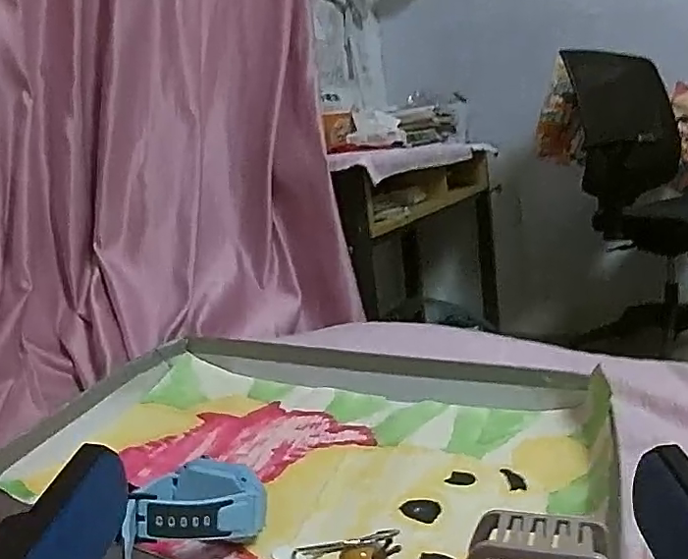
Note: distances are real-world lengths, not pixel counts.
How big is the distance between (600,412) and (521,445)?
5.7 cm

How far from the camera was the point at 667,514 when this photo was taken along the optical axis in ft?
0.28

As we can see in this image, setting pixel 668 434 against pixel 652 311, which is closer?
pixel 668 434

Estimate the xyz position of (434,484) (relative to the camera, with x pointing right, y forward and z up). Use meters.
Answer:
(0.053, 0.344, -0.123)

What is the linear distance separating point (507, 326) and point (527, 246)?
1.037 feet

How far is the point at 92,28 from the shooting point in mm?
906

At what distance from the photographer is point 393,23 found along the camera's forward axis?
2153 mm

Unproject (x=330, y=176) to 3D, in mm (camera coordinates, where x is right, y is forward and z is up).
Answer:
(-25, 1062, 183)

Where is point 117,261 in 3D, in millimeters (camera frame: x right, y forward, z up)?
(-366, 925, 28)

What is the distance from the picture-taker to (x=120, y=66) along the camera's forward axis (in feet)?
3.08

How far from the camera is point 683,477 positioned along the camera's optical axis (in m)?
0.09

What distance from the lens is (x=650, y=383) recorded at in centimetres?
46.8

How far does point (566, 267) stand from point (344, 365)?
178.9 cm

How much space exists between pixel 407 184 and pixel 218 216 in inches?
23.74

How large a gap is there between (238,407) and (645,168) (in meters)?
1.58

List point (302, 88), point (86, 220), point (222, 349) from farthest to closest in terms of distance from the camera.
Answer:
point (302, 88)
point (86, 220)
point (222, 349)

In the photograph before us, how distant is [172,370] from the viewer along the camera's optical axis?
49.6cm

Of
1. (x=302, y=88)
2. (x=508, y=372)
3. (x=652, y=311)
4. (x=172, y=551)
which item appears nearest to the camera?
(x=172, y=551)

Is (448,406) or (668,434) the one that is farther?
(448,406)

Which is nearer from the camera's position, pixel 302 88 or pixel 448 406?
pixel 448 406

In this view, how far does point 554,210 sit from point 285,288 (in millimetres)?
1320

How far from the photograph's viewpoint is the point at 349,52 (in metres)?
1.99

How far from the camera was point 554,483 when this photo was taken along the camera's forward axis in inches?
12.96
